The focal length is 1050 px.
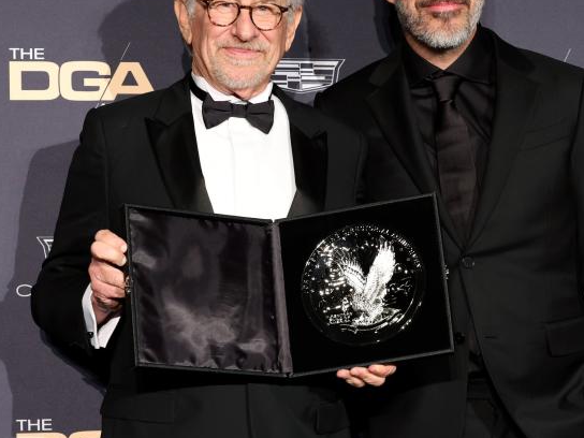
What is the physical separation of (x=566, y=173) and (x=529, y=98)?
202 millimetres

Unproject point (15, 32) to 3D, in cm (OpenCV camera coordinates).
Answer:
(-80, -54, 305)

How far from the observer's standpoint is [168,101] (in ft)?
7.83

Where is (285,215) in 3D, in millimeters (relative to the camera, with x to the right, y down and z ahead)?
(-15, -8, 2263)

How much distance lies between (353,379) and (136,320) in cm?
48

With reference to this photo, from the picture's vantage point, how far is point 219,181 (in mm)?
2292

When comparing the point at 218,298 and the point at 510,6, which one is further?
the point at 510,6

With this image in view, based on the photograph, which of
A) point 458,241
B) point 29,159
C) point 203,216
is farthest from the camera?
point 29,159

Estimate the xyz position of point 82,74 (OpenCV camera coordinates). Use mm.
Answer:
(-611, -421, 3073)

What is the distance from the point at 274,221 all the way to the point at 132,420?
1.66 ft

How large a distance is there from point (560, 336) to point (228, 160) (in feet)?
2.88

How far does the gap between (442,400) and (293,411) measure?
390 millimetres

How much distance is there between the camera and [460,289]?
94.2 inches

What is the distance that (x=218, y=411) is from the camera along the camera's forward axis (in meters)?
2.15

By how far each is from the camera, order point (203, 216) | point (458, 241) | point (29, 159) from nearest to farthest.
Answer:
1. point (203, 216)
2. point (458, 241)
3. point (29, 159)

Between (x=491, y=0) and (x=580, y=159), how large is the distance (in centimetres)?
89

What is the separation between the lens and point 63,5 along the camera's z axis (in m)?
3.08

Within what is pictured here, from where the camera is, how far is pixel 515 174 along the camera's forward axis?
8.02 ft

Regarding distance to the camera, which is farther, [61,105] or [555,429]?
[61,105]

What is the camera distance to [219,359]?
2.06 metres

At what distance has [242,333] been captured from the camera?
208cm

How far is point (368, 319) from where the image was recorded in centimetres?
213
